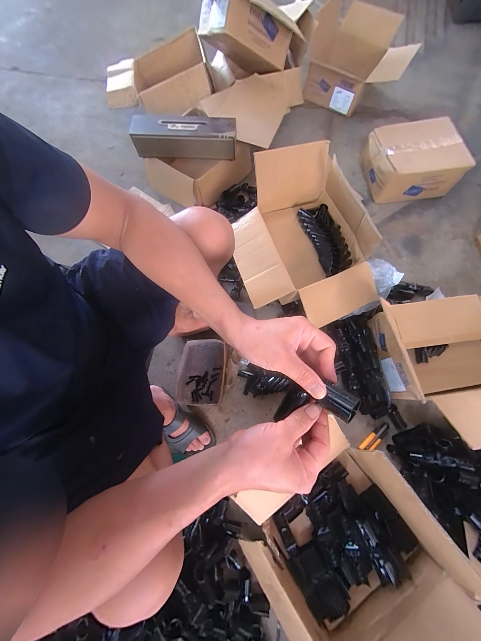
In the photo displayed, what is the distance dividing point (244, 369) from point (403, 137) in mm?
1100

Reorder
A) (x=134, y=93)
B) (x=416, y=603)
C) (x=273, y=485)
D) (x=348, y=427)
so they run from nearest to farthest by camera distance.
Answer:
(x=273, y=485) < (x=416, y=603) < (x=348, y=427) < (x=134, y=93)

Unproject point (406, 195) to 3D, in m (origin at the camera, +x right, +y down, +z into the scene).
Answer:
(0.710, -0.533, 0.934)

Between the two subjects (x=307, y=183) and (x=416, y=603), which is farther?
(x=307, y=183)

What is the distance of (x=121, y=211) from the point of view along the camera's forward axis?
0.297 metres

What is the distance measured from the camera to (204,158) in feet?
2.880

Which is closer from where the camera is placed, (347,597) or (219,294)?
(219,294)

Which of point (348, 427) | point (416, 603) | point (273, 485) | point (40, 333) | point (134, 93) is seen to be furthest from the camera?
point (134, 93)

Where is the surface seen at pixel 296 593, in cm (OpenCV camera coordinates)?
(13.5, 65.7, 52.6)

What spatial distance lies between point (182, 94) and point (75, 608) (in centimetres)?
157.0

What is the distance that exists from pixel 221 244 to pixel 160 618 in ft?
2.560

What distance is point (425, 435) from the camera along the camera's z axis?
0.638 m

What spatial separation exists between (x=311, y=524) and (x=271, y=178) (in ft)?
3.286

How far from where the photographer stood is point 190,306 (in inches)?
12.66

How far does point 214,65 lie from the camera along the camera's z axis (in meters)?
1.171

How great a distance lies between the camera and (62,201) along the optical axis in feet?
0.804

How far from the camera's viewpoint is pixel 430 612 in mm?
453

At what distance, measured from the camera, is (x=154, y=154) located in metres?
0.876

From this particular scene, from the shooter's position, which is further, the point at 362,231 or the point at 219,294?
the point at 362,231

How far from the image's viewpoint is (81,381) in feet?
1.371

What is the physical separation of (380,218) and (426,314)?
0.496m

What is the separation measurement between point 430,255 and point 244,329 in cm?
101.0

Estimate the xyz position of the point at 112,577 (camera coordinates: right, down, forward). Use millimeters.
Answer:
(-128, 257, 219)
